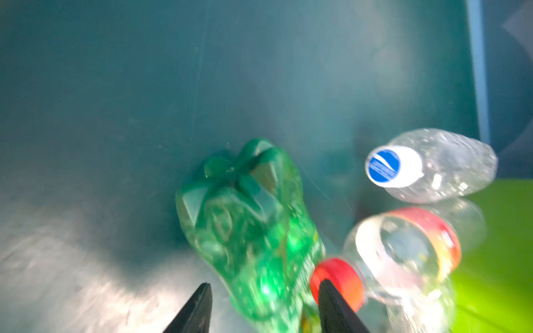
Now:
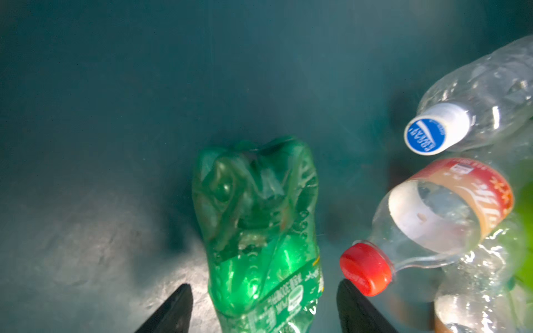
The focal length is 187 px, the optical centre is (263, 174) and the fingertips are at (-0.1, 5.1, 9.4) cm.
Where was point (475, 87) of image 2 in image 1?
[432, 152]
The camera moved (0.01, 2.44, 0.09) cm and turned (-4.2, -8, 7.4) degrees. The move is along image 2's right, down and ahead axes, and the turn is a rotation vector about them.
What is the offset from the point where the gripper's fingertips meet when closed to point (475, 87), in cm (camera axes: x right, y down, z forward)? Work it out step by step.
Match in image 1: (432, 152)
Lens distortion: small, but non-square pixels can throw off triangulation
Estimated depth ~ 12.8 cm
Right of the camera ~ 14.6 cm
Down from the camera ~ -5.7 cm
From the fingertips = (right, down, depth) - fingertips = (14.6, -5.7, 12.8) - (-0.1, 5.1, 9.4) = (14.7, -10.8, 3.4) cm
Between the fingers? no
